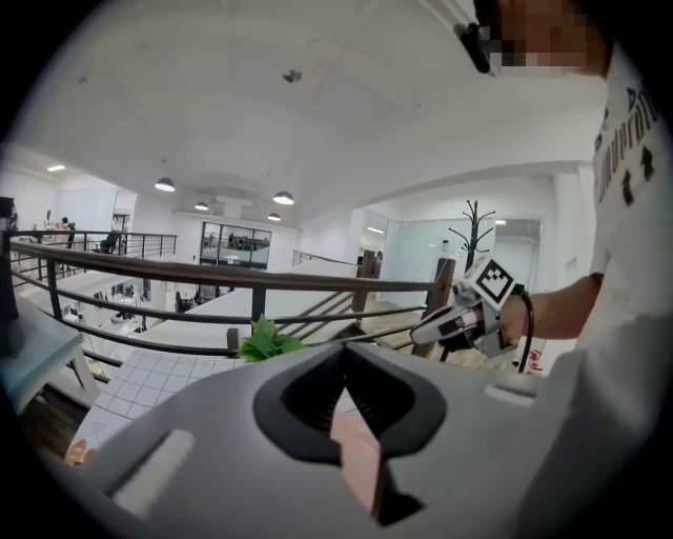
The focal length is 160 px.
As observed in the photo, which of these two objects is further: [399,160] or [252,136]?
[252,136]

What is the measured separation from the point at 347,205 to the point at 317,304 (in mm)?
2133

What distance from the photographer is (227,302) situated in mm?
1849

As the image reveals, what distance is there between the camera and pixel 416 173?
5.583 ft

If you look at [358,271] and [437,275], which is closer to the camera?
[437,275]

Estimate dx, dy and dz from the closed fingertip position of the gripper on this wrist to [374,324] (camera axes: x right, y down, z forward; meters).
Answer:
(0.702, 1.076, 2.797)

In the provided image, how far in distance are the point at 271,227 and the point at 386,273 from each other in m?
5.172

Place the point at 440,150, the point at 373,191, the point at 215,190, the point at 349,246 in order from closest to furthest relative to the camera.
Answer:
1. the point at 440,150
2. the point at 373,191
3. the point at 349,246
4. the point at 215,190

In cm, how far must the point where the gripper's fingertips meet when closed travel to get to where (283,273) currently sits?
64.8

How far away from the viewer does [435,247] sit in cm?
339.3

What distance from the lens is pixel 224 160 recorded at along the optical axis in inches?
134.56

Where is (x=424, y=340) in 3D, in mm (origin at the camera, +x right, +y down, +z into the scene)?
(144, 124, 230)

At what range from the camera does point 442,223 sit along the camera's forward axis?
3.274m

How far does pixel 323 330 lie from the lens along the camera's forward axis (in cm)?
251.4

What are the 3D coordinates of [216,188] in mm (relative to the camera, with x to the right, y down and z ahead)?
(-4642, -2955, 4754)

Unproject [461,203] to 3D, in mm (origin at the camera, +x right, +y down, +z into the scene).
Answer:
(2626, -1345, 2738)

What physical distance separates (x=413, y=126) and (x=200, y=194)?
7.101 m

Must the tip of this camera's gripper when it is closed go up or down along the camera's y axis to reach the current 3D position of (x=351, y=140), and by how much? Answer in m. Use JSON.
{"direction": "up", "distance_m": 2.694}

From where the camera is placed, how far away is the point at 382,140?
2259mm

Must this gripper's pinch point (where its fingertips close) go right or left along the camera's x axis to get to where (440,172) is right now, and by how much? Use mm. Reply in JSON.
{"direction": "right", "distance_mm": 1129}

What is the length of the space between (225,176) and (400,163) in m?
5.481

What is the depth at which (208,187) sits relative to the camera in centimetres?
473.7

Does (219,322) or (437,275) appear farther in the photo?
(437,275)

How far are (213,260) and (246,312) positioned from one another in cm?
582.3

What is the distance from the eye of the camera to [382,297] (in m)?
4.434

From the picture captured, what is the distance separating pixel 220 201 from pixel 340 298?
580.4 cm

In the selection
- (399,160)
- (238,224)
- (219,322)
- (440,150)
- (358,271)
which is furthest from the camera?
(238,224)
